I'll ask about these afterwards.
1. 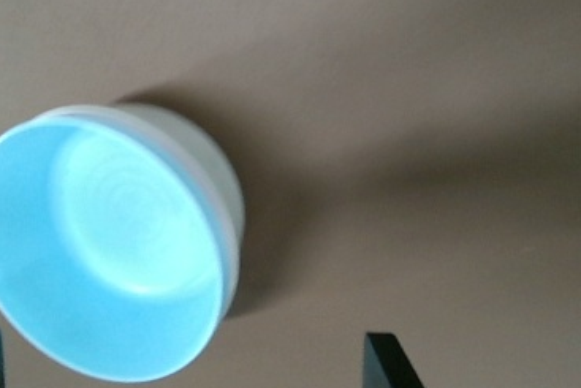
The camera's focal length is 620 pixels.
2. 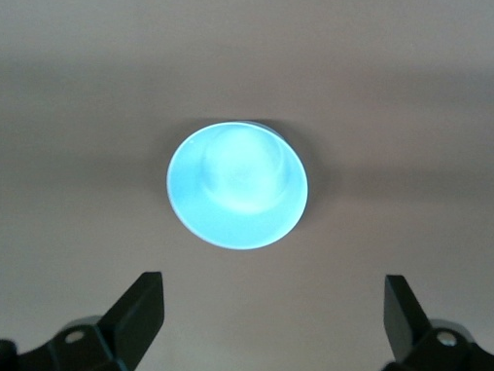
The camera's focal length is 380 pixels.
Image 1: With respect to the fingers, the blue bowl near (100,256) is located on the left.
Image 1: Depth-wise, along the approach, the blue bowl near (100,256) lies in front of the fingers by 135 mm.
